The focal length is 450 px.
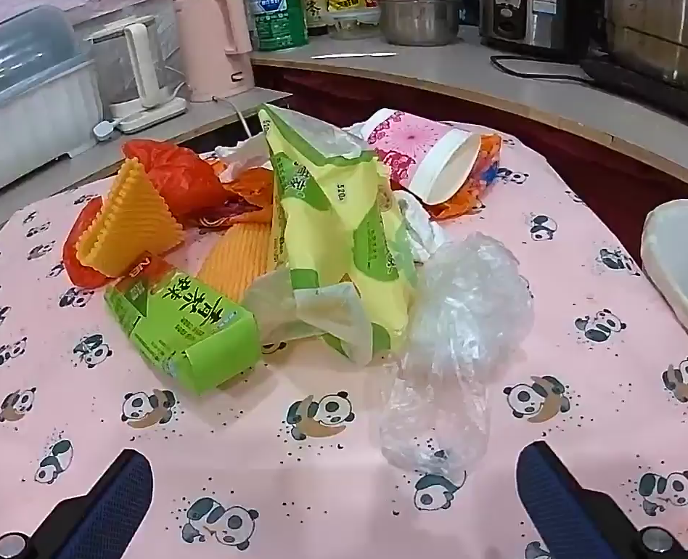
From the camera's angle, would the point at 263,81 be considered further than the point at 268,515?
Yes

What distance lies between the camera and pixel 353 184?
0.268 m

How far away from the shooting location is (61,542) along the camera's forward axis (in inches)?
2.39

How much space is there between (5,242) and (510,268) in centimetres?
56.8

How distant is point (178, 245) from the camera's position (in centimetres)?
37.0

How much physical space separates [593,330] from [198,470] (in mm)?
243

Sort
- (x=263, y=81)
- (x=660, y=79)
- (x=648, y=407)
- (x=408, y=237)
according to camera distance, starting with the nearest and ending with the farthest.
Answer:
(x=648, y=407)
(x=408, y=237)
(x=660, y=79)
(x=263, y=81)

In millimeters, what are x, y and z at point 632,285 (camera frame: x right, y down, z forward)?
(205, 0, 271)

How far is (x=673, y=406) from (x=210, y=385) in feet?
0.827

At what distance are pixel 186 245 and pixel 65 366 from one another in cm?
14.9

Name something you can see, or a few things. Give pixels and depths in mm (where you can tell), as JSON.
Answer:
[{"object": "yellow-green wrapper", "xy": [337, 210]}, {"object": "green drink carton", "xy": [185, 328], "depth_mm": 231}, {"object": "pink panda tablecloth", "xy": [257, 557], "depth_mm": 164}, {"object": "orange bag", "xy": [178, 173], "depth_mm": 343}, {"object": "tipped pink paper cup", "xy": [431, 157], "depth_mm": 323}, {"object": "pink kettle", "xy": [213, 34], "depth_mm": 769}]

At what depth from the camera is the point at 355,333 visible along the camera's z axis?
7.52 inches

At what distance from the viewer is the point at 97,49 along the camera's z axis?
2.274ft

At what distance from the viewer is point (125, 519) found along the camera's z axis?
0.083 meters

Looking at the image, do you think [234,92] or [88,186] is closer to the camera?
[88,186]

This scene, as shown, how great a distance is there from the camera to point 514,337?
239 millimetres

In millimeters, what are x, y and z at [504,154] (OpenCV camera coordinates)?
(168, -134, 439)

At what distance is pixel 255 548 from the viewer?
0.168 metres
